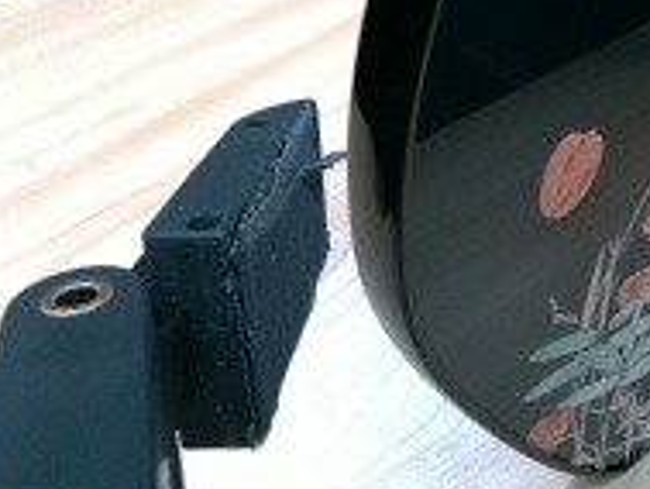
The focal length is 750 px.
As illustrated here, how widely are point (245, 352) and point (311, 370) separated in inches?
6.19

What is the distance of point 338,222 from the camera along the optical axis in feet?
0.890

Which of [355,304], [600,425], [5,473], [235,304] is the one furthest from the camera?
[355,304]

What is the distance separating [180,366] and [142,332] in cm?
1.0

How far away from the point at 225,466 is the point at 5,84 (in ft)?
0.697

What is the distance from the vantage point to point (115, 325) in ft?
0.239

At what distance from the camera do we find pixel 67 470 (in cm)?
5.9

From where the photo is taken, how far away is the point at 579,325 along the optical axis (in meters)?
0.145

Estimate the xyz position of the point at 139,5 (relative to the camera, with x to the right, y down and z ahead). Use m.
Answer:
(-0.089, -0.117, 0.379)

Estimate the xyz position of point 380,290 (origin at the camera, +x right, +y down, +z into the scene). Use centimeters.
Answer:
(0.8, 0.6, 10.3)

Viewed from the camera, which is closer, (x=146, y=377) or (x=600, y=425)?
(x=146, y=377)

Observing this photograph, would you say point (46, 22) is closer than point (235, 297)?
No

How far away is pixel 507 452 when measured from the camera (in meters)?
0.209

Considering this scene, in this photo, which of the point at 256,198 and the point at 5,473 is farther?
the point at 256,198

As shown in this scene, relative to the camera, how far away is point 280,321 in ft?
0.294

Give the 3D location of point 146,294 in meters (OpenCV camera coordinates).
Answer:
(-0.017, 0.005, 0.078)

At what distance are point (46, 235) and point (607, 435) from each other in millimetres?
205

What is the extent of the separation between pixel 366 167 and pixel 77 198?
0.227 meters

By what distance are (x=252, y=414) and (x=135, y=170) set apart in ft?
0.762

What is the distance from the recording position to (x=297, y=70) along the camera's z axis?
33.0cm

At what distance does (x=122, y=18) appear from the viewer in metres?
0.372

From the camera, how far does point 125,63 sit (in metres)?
0.349

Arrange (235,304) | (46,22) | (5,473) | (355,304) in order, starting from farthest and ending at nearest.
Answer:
1. (46,22)
2. (355,304)
3. (235,304)
4. (5,473)
